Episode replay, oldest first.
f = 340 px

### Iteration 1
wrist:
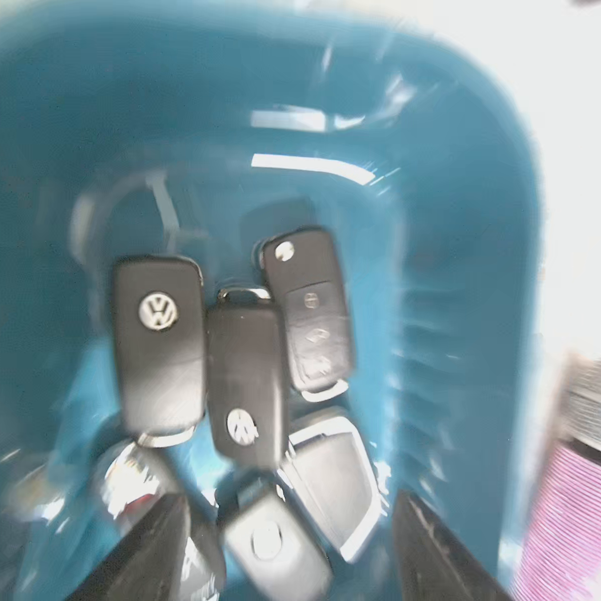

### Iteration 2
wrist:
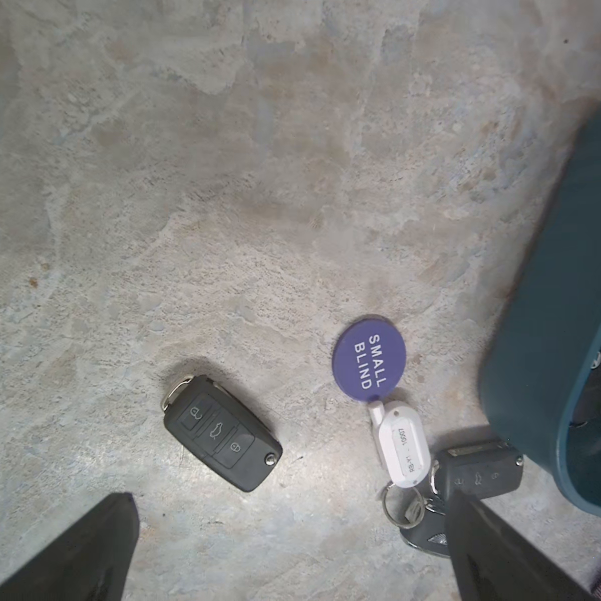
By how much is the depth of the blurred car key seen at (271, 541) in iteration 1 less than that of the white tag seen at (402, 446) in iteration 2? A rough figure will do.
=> 6 centimetres
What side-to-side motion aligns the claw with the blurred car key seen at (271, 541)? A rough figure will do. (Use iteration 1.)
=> left: 1 centimetre
